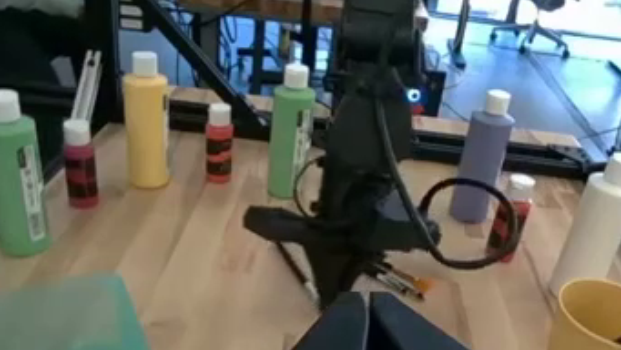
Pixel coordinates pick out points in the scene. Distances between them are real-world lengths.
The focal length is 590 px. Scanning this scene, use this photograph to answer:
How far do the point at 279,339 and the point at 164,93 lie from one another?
0.326 meters

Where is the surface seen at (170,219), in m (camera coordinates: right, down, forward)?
(-0.161, 0.052, 0.683)

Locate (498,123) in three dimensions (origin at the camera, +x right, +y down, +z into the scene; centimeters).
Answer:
(21.6, -5.9, 68.3)

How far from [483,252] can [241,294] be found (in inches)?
11.46

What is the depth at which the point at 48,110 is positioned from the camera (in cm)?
91.5

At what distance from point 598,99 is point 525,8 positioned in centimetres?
112.0

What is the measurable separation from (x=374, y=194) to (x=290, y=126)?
0.260 metres

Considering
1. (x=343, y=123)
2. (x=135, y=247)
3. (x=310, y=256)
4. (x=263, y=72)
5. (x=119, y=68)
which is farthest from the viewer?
(x=263, y=72)

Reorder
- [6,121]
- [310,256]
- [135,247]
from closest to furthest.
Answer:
[310,256] < [6,121] < [135,247]

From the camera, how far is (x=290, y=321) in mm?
544

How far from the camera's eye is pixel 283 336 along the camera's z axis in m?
0.526

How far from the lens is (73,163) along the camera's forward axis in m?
0.662

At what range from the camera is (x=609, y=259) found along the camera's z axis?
58.2cm

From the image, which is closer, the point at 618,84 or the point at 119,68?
the point at 119,68

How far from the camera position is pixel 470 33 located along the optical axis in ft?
15.212

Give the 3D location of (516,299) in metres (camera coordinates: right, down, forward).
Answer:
(0.216, 0.131, 0.609)

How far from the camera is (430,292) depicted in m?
0.605

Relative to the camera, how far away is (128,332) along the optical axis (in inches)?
18.32

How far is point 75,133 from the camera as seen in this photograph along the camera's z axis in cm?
64.9

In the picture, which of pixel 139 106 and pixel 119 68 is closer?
pixel 139 106

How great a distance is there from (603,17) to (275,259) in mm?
4633

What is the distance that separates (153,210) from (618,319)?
0.496 metres
